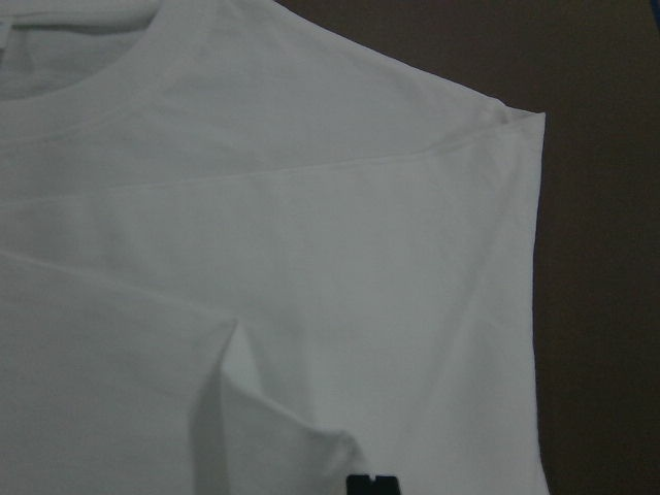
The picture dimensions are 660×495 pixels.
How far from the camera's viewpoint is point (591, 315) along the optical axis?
0.26 metres

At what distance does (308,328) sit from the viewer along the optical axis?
0.682 ft

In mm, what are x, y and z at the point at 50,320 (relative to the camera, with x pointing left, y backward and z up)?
(106, -179, -28)

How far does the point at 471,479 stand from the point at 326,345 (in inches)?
3.31

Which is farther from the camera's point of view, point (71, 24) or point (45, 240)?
point (71, 24)

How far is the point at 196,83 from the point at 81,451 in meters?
0.17

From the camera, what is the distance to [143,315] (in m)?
0.19

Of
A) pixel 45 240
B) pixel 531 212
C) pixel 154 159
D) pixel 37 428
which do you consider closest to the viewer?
pixel 37 428

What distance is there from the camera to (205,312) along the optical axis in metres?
0.20

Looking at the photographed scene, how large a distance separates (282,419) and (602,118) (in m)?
0.29

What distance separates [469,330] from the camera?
0.752ft

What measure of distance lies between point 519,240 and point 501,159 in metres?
0.05

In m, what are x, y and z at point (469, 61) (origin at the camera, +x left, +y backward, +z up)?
(-0.087, -0.300, 0.116)

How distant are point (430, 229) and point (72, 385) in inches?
6.77

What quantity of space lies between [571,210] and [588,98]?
0.10 meters

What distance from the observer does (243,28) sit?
0.838 feet

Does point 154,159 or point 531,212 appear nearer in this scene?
point 154,159

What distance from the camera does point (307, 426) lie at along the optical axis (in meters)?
0.19

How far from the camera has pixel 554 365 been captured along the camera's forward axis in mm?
240

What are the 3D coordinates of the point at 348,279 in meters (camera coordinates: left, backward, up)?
(-0.008, -0.221, -0.016)

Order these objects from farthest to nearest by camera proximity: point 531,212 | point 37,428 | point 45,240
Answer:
point 531,212, point 45,240, point 37,428

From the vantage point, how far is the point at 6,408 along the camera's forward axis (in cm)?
16.5

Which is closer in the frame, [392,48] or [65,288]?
[65,288]
